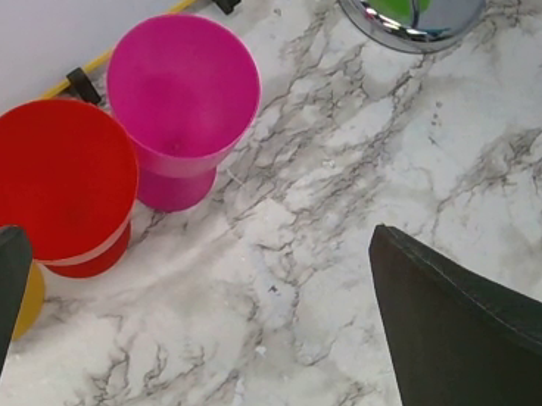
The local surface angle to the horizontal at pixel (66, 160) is 74 degrees.
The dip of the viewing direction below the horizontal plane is 73 degrees.
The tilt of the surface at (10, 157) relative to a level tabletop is 74 degrees.
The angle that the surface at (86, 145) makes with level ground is 73 degrees.
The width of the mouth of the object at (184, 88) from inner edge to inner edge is 3.1 in.
